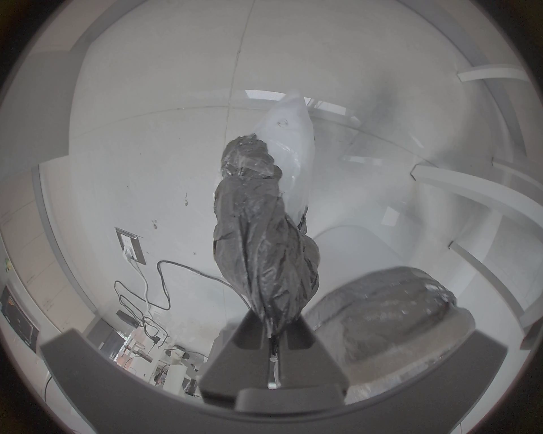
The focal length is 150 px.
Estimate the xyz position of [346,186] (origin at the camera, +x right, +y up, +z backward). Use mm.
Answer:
(133, 55, -241)

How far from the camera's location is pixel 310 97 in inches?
7.39

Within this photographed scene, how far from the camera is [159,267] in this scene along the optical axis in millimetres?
373

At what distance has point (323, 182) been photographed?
242 mm

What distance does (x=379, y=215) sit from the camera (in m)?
0.256

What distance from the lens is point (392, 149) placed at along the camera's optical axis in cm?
20.4

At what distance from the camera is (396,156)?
0.208 metres

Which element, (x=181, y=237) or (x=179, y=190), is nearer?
(x=179, y=190)

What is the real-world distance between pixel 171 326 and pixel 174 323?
0.254ft

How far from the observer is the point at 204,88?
0.619 ft

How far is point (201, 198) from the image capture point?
0.893 ft

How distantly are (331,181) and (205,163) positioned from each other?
0.225m

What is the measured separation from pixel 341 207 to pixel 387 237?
143 millimetres

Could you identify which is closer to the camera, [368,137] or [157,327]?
[368,137]

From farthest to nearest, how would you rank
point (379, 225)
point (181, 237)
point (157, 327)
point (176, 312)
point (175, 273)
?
point (157, 327) > point (176, 312) > point (175, 273) > point (181, 237) > point (379, 225)

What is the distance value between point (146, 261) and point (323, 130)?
589 millimetres

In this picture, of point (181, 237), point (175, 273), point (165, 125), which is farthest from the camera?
point (175, 273)

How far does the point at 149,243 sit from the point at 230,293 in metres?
0.272

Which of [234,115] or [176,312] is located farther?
[176,312]

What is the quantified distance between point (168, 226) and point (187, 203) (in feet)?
0.313

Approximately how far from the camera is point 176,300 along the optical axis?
441mm

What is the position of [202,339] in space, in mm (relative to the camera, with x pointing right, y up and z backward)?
(-362, -639, -580)

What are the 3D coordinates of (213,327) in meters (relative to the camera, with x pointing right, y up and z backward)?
(-0.238, -0.458, -0.493)
